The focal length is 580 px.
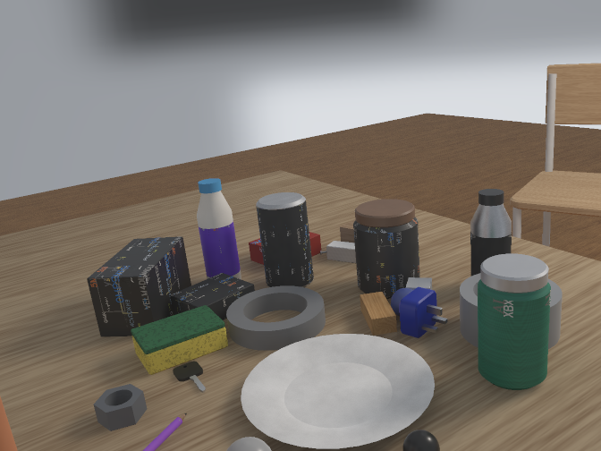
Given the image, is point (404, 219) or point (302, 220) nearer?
point (404, 219)

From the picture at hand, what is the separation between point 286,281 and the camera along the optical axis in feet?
2.515

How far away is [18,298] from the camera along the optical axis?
85.2 cm

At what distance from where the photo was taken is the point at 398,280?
71.0cm

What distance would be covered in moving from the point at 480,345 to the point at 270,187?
838 millimetres

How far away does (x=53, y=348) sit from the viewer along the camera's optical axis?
696mm

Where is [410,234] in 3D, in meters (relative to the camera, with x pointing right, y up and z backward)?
(0.134, -0.012, -0.700)

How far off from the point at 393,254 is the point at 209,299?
0.232 metres

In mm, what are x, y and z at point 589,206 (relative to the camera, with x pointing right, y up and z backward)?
(888, 59, -1726)

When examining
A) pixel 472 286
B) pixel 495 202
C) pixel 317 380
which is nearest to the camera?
pixel 317 380

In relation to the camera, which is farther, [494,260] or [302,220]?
[302,220]

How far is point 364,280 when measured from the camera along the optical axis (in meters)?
0.728

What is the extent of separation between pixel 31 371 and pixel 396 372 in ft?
1.314

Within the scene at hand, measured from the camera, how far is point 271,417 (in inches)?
19.97

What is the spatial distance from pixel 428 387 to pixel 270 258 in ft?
1.017

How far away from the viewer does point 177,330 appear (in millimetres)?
637

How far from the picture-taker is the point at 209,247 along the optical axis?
31.18 inches
